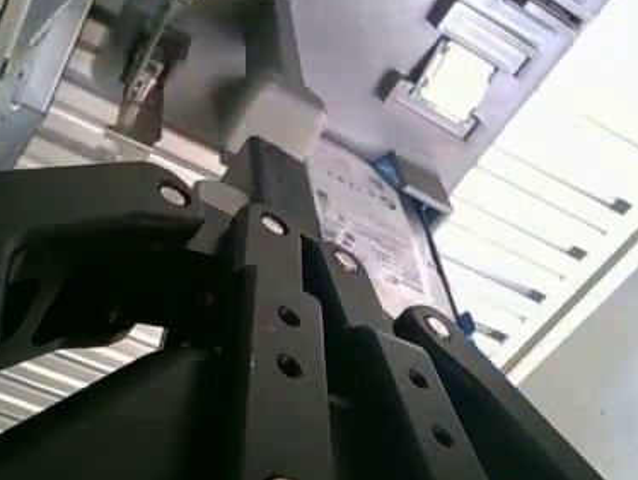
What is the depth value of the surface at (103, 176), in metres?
Estimated at 0.105 metres.
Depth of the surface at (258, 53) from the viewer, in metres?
It's about 0.285 metres away.
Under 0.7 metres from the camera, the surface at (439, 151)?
yep
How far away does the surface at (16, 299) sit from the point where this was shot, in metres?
Roughly 0.089 metres.
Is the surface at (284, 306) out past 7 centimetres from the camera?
yep
